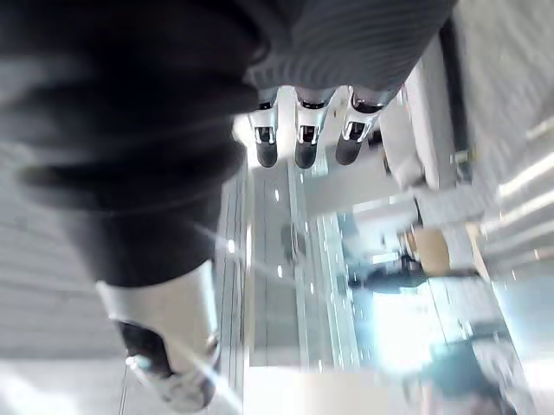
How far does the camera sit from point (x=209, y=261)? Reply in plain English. The range from the camera to point (x=209, y=261) is 7.2 cm.
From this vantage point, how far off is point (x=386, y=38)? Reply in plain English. Measured from the camera, point (x=386, y=38) is 6.7 cm away.
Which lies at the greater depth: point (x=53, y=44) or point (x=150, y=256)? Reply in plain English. Of point (x=53, y=44) and point (x=150, y=256), the one with the larger depth is point (x=150, y=256).
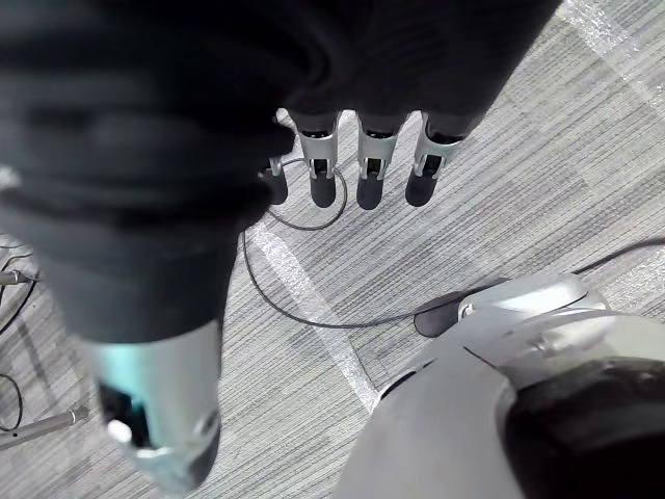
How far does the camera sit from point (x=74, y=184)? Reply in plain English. The range from the camera to point (x=74, y=184) is 4.6 cm.
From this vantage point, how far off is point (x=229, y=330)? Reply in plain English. Measured from the camera, point (x=229, y=330) is 74.1 cm away.
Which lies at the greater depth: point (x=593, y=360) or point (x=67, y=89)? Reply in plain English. Of point (x=593, y=360) and point (x=67, y=89), the one with the larger depth is point (x=593, y=360).
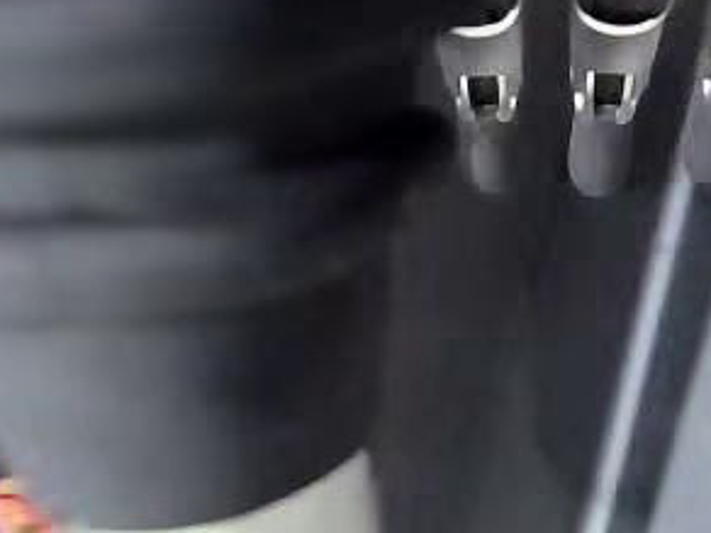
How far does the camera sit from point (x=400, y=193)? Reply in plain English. The range from the camera to point (x=400, y=193) is 6.5 cm.
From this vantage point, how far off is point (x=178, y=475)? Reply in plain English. Measured from the camera, point (x=178, y=475) is 6.8 cm away.
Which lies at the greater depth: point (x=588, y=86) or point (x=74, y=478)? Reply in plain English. Of point (x=588, y=86) and point (x=74, y=478), the one with the larger depth is point (x=588, y=86).
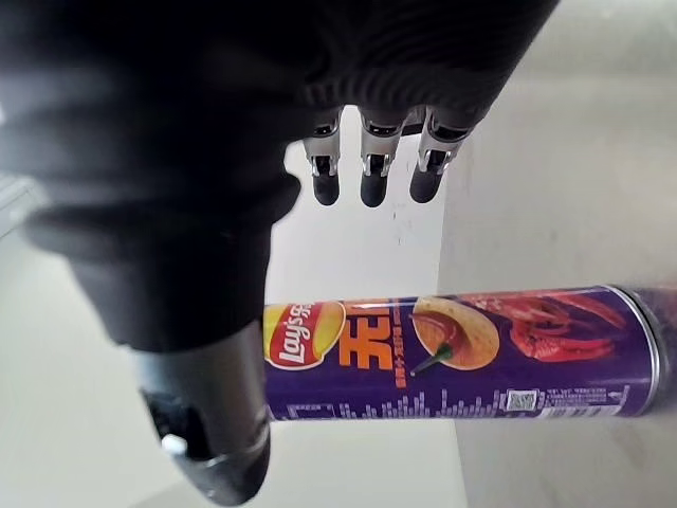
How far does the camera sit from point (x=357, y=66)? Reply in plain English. The range from the camera to point (x=357, y=66) is 6.0 cm.
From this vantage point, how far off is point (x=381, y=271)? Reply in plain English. Measured from the camera, point (x=381, y=271) is 78.6 cm away.
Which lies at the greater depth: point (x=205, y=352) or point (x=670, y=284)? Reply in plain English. Of point (x=205, y=352) and point (x=670, y=284), the one with the larger depth is point (x=670, y=284).
